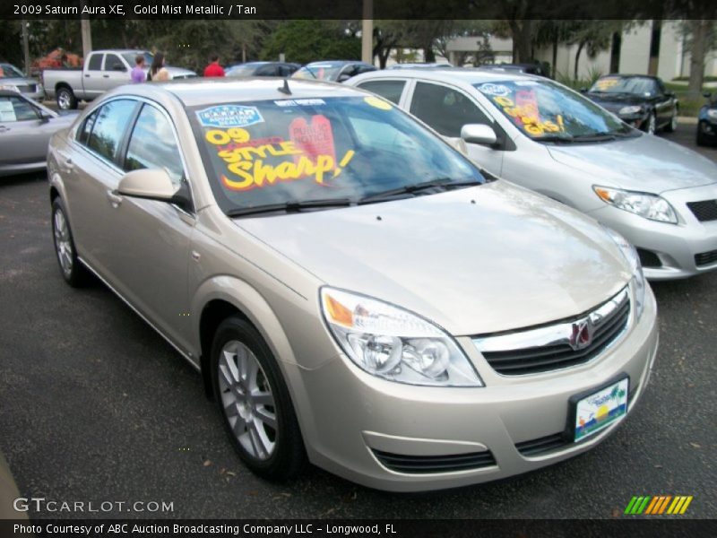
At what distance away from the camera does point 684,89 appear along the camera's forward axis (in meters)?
33.2

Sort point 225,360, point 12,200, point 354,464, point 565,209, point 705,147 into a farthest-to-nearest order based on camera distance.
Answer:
point 705,147 → point 12,200 → point 565,209 → point 225,360 → point 354,464

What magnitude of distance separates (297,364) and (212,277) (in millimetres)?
707

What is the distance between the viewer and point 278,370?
8.49 ft

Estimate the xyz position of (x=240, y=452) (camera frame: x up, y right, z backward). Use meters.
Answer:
(-0.80, -0.52, -2.97)

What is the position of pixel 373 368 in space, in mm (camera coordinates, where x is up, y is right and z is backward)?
(-343, 51, -2348)

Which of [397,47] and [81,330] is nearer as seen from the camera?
[81,330]

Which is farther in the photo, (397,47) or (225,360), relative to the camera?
(397,47)

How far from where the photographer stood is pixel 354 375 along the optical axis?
2.33 metres

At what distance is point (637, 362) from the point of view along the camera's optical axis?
2754mm

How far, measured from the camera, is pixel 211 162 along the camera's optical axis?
324cm

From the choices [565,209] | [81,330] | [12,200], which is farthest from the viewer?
[12,200]

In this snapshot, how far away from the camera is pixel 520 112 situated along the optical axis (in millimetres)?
5801

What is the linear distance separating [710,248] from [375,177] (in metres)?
2.69

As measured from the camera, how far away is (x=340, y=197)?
10.8 feet

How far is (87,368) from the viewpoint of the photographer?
3.97m

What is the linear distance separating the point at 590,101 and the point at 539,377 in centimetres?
469

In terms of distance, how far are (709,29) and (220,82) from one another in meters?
20.9

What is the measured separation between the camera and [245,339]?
9.06ft

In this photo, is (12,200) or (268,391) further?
(12,200)

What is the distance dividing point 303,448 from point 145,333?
2.14m

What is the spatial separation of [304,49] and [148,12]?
16.2 meters

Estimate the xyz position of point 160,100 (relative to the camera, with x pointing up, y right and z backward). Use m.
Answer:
(0.92, -1.09, -3.73)
